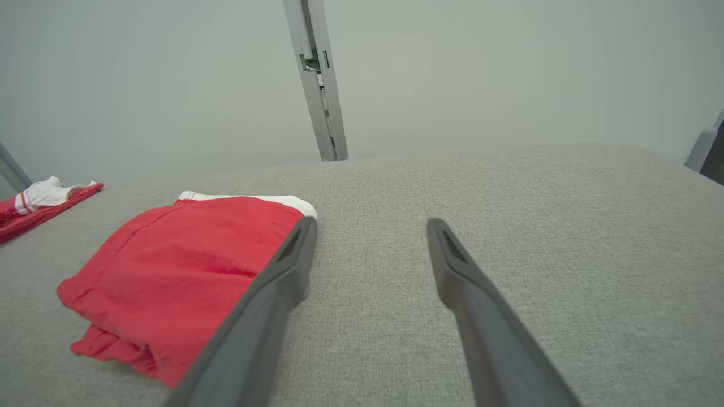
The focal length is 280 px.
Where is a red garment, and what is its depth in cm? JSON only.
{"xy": [156, 289], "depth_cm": 16.9}
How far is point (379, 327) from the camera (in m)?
0.195
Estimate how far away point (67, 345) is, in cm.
21.6
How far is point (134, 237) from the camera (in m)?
0.221
